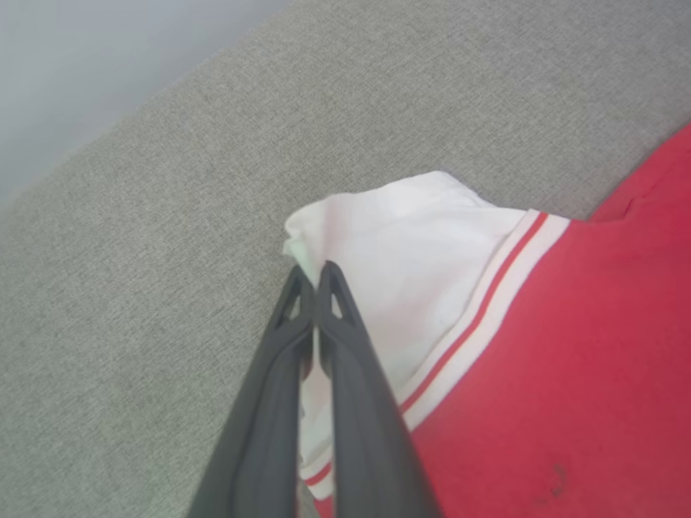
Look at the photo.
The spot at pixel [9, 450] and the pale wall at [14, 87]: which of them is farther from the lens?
the pale wall at [14, 87]
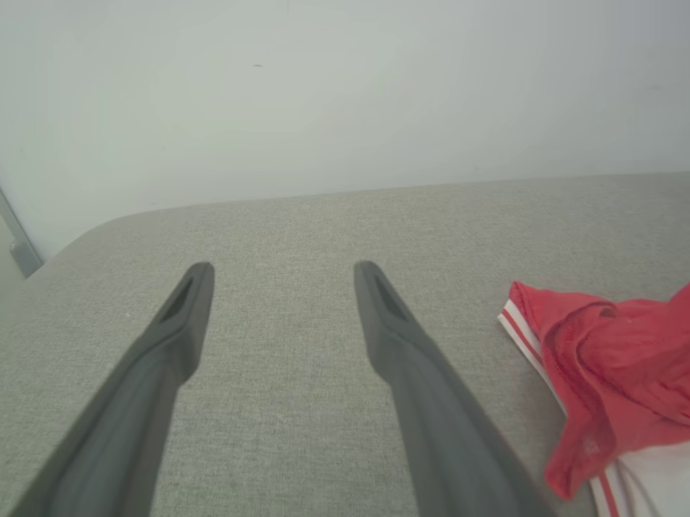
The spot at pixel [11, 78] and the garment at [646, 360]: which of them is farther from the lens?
the spot at pixel [11, 78]
